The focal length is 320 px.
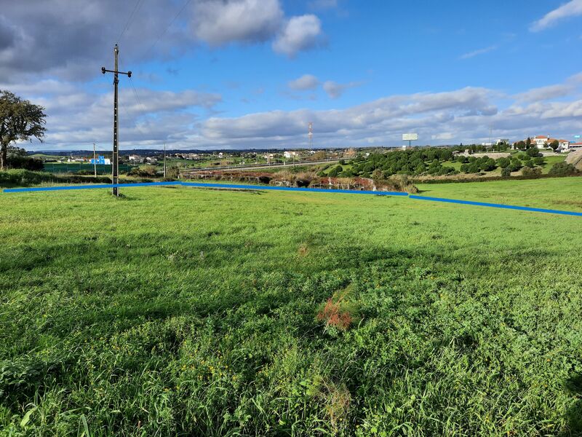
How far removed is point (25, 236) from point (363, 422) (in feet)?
29.6

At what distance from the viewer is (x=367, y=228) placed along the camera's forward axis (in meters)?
12.2

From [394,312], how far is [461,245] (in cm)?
639

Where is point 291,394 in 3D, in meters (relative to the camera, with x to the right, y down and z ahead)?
(0.00, 1.54, 2.83)

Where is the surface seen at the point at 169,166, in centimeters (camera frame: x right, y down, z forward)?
(-1937, -827, 5119)

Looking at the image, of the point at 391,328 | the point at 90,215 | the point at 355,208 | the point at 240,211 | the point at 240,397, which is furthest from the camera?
the point at 355,208

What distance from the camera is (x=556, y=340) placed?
4.10 metres

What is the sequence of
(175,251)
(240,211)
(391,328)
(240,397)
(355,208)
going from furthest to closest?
(355,208)
(240,211)
(175,251)
(391,328)
(240,397)

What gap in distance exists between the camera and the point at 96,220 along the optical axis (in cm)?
1048

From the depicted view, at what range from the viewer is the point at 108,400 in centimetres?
265

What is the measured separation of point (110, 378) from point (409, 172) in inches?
2173

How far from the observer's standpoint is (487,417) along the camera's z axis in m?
2.69

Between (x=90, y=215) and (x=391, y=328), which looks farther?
(x=90, y=215)

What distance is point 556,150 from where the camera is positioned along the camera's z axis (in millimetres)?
69625

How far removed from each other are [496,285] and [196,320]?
562cm

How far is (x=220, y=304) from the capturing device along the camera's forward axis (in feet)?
15.6

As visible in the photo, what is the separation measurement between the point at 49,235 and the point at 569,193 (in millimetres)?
37615

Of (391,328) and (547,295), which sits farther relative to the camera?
(547,295)

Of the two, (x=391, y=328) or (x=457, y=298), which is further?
(x=457, y=298)

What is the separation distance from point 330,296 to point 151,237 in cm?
557

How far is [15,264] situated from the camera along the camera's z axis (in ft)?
19.5

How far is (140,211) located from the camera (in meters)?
12.6

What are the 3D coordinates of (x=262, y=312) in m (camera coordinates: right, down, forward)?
(-0.42, 1.37, 4.69)
